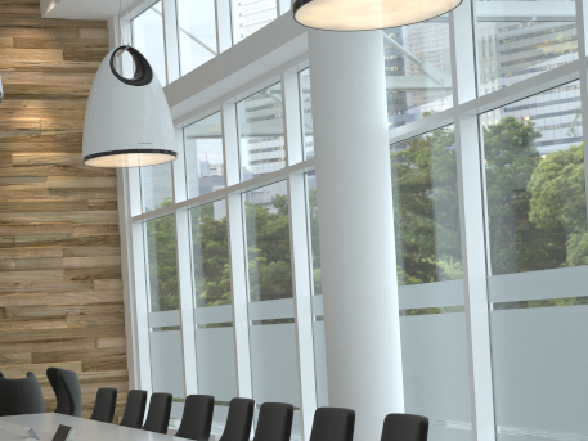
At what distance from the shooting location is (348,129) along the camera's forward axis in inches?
395

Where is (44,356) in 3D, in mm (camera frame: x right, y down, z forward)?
(-3584, 1948, 16085)

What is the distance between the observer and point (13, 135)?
53.4 ft

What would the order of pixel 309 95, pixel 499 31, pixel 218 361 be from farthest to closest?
pixel 218 361, pixel 309 95, pixel 499 31

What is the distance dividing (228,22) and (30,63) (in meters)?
3.84

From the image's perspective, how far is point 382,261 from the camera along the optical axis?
10.00m

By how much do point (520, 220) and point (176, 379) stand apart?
763 centimetres

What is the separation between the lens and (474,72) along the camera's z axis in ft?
31.8

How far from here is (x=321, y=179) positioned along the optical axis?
10.2 m

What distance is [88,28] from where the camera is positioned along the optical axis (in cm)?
1686

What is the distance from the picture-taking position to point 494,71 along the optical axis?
9.43m

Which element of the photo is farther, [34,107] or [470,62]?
[34,107]

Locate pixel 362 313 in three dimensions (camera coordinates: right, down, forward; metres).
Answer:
(0.58, 0.80, 9.89)

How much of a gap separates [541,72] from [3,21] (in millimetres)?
9730

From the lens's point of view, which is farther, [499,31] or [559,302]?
[499,31]

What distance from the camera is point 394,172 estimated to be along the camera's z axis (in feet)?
35.6

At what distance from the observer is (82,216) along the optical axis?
1653cm

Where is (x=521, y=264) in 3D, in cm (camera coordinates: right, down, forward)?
(175, 35, 910)

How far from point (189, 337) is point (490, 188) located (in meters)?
6.57

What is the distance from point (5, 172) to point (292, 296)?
5557mm

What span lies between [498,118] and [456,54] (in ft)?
2.19

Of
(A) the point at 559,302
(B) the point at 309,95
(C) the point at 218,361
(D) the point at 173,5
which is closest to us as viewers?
(A) the point at 559,302

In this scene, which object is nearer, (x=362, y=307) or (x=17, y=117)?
(x=362, y=307)
